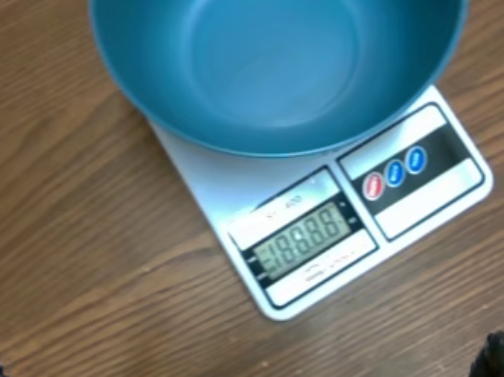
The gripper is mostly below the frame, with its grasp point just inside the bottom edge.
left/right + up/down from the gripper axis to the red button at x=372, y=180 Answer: right by 7.4 cm and down by 4.3 cm
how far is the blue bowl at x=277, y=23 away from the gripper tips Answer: 22.9 cm
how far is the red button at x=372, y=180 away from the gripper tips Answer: 20.2 cm
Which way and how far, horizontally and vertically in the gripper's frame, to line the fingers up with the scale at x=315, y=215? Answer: right by 4.2 cm and down by 6.0 cm
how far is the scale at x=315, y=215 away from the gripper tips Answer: 18.8 cm
